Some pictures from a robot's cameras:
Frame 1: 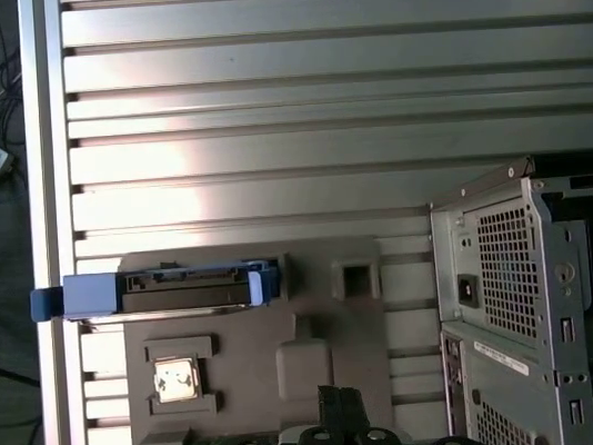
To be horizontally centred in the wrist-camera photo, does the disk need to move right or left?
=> Right.
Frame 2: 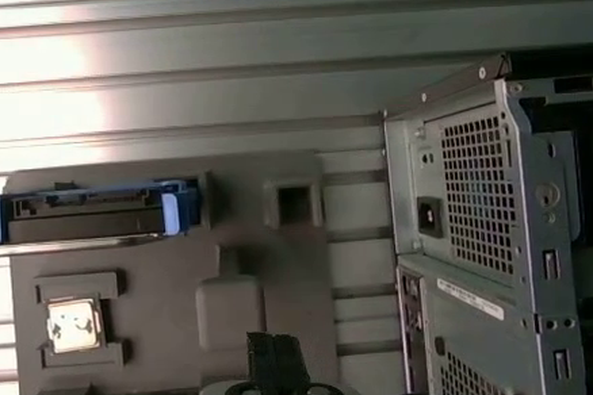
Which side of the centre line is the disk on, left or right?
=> Left.
